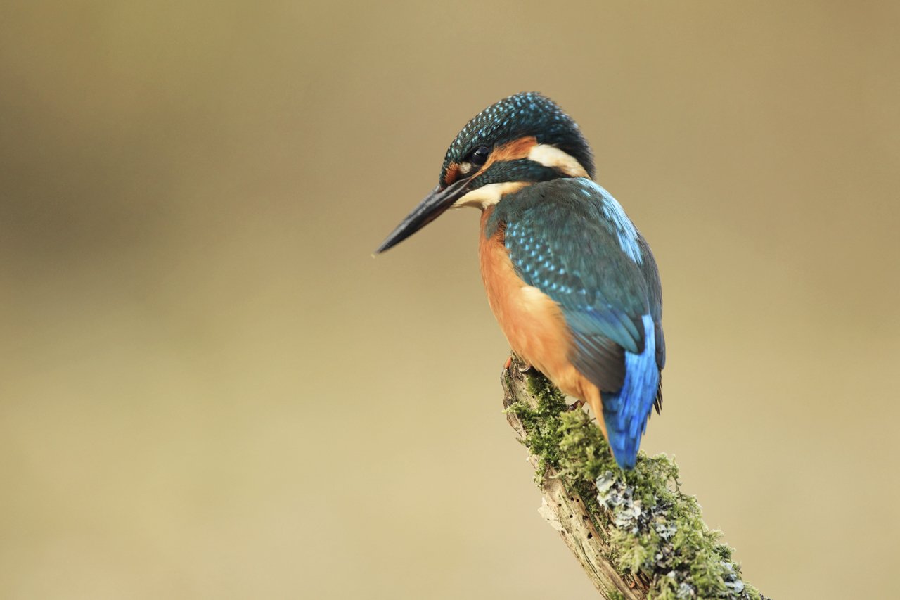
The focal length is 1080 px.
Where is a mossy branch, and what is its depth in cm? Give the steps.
Location: (616, 506)
Endpoints: (503, 372), (733, 599)
Size in the image = √((733 - 503)² + (599 - 372)²) = 323 px
True size ≈ 9.2 cm
Depth = focal length × true size / size in the image = 1080 × 9.2 / 323 = 30.8 cm
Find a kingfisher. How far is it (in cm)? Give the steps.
Location: (557, 262)
Endpoints: (481, 111), (635, 459)
Size in the image = √((635 - 481)² + (459 - 111)²) = 381 px
True size ≈ 11.9 cm
Depth = focal length × true size / size in the image = 1080 × 11.9 / 381 = 33.7 cm
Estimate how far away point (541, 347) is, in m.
0.33
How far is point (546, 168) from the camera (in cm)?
37.0
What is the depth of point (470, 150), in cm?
36.6
